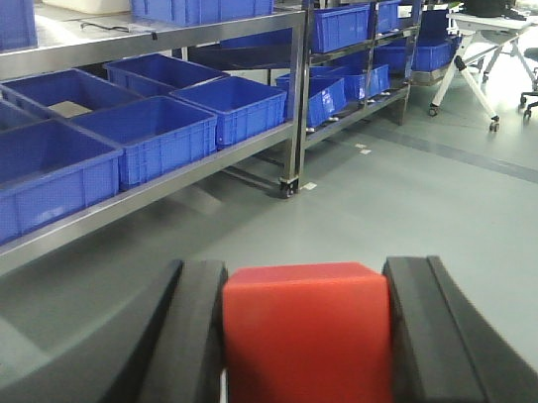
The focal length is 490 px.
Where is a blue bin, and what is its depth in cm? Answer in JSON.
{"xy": [38, 158], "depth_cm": 157.9}
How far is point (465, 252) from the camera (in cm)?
203.1
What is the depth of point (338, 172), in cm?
264.4
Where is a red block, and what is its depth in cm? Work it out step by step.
Position in the image: (307, 327)
Opposite edges: (226, 352), (389, 343)
Apparent span = sqrt((389 - 226)^2 + (352 - 343)^2) = 163 px
Actual span ≈ 3.2 cm
Depth = focal length * actual span / apparent span = 490 * 3.2 / 163 = 9.6 cm
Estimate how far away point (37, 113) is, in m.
1.710
